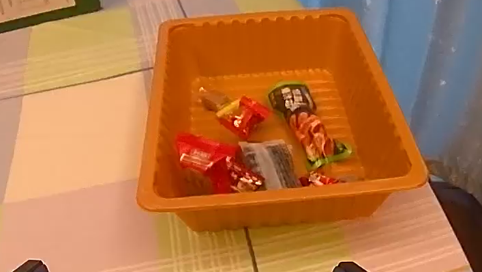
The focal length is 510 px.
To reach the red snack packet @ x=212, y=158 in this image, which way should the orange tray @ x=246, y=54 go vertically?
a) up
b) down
b) down
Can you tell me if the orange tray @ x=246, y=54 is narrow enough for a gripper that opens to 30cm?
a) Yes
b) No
a) Yes
